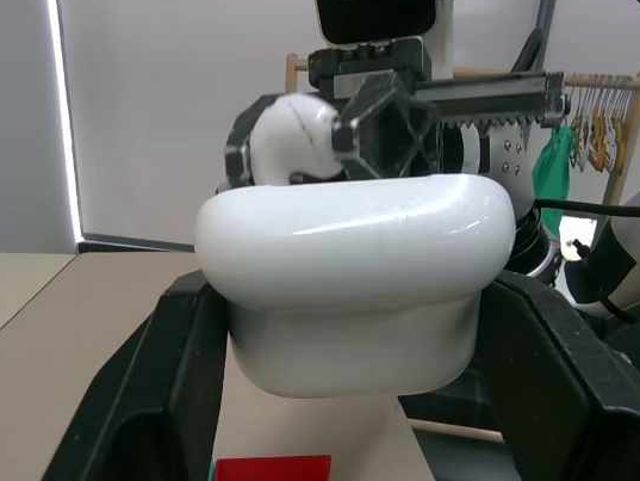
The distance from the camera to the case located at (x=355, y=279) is 7 centimeters.
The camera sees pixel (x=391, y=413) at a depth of 36 centimeters.
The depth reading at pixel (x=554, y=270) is 30 centimeters.
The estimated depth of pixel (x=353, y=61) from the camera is 15 centimeters.
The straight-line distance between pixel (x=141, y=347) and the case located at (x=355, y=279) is 3 centimeters.
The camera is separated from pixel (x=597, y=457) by 6 centimeters.
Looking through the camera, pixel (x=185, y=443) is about 6 centimeters away.
